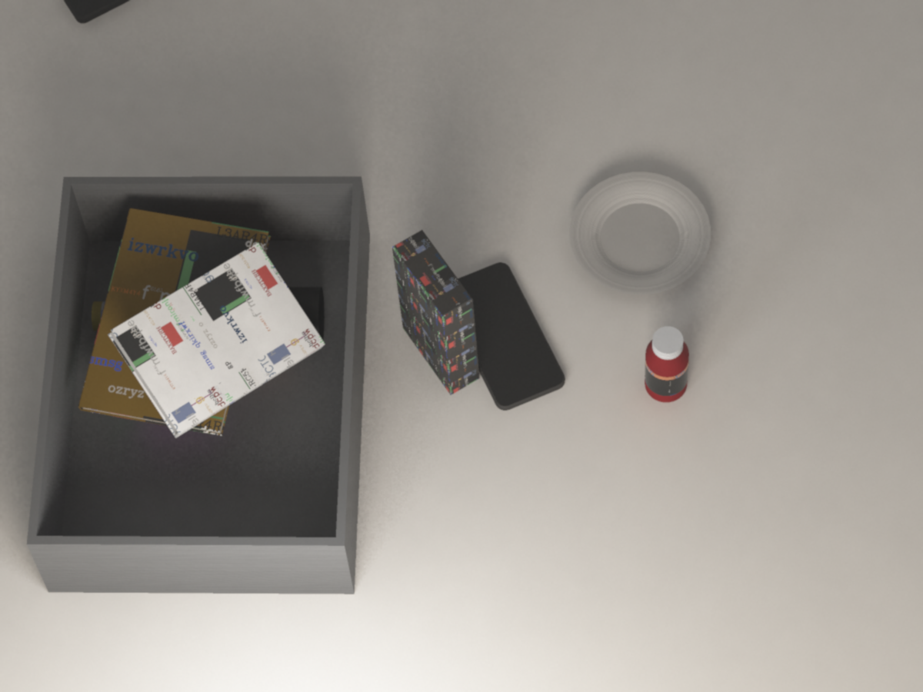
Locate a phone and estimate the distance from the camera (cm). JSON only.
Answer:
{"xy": [510, 340], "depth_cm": 291.1}

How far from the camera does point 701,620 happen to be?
277.4 centimetres

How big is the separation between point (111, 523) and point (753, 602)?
634mm

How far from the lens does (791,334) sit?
2910 mm

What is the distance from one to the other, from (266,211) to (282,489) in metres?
0.289

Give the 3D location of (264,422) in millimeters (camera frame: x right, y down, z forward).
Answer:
(-198, 77, 2887)

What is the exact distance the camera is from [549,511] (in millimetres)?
2833

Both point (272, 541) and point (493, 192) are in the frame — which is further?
point (493, 192)

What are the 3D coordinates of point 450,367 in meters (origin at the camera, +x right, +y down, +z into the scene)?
(-0.011, 0.022, 2.843)

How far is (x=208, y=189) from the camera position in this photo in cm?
289.0

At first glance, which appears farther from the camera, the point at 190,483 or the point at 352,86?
the point at 352,86

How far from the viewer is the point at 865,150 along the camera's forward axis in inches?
118.25

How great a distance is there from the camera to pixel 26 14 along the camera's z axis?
3127mm

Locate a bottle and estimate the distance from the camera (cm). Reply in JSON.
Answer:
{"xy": [666, 365], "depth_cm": 281.6}

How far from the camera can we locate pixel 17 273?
2981mm

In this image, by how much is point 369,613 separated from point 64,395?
1.232ft

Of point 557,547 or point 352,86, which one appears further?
point 352,86

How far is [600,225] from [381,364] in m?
0.272

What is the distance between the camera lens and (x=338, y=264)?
2.966 meters
